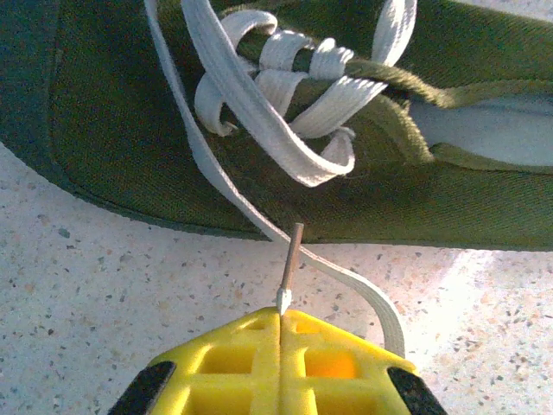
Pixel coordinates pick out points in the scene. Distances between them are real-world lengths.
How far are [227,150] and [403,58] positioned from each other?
62 millimetres

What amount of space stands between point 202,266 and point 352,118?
90 millimetres

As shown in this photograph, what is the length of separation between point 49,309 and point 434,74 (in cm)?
17.2

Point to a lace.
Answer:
(251, 113)

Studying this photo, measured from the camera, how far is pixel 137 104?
4.42 inches

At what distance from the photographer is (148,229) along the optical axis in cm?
14.4

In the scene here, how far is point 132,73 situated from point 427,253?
0.135m

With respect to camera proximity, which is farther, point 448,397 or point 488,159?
point 448,397

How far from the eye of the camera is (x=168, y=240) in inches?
5.65

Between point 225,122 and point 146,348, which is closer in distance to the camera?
point 225,122

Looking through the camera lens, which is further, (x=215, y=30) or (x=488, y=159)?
(x=488, y=159)

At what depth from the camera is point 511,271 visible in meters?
0.145

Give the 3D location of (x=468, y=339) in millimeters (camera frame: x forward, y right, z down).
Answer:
(142, 82, 57)

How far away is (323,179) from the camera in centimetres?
8.5

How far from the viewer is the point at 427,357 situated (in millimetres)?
141

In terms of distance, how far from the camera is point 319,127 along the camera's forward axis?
0.084 meters

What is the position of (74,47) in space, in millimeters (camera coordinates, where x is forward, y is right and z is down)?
(112, -68, -54)

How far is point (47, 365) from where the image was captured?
0.138 metres
